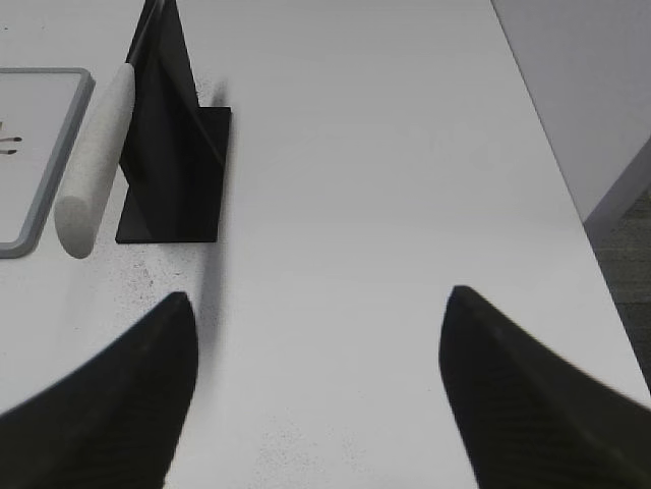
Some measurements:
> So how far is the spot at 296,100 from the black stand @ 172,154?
approx. 16.8 centimetres
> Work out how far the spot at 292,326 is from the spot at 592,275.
approx. 24.1 centimetres
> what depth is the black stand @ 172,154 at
approx. 38.4 centimetres
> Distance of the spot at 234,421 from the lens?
approx. 32.6 centimetres
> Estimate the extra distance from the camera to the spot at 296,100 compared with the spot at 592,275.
approx. 10.9 centimetres
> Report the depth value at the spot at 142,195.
approx. 35.8 centimetres
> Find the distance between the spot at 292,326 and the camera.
approx. 36.5 centimetres
